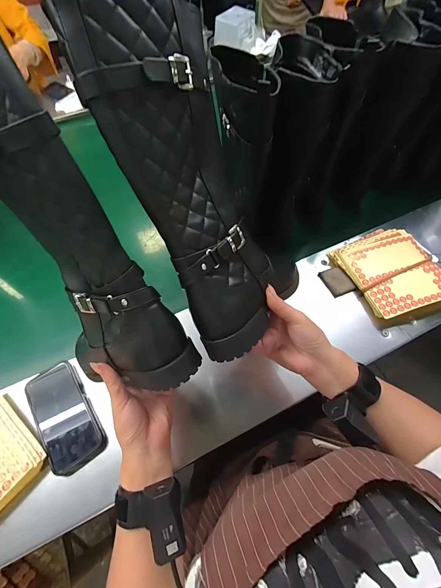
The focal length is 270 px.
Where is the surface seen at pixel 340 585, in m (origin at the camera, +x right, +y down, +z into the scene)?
(0.083, 0.203, 0.189)

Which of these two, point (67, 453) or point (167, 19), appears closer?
point (167, 19)

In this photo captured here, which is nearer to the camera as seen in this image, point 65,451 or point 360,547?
point 360,547

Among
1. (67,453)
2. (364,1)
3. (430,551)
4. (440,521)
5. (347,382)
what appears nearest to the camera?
(430,551)

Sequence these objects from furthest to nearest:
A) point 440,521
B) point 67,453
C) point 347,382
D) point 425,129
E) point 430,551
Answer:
point 425,129 → point 67,453 → point 347,382 → point 440,521 → point 430,551

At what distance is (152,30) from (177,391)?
502mm

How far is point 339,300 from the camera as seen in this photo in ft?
1.805

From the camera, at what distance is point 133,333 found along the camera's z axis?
281mm

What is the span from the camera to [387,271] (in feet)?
1.782

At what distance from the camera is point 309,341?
0.336m

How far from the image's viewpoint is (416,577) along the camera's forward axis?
0.177 meters

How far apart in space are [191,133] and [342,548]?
382 millimetres

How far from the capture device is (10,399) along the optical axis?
0.462 m

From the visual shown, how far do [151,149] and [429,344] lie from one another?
162.8cm

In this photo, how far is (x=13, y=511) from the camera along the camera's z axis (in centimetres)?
39.1

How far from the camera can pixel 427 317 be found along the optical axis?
0.526 meters

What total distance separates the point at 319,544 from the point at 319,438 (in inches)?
10.65

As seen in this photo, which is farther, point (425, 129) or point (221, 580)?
point (425, 129)

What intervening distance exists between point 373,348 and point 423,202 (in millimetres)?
471

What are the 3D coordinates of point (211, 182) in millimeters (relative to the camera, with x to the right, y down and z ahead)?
(-10, -124, 302)

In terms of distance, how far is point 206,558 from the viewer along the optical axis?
0.242m

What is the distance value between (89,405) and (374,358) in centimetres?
51.4

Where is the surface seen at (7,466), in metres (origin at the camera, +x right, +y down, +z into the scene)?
(-0.307, 0.249, 0.391)
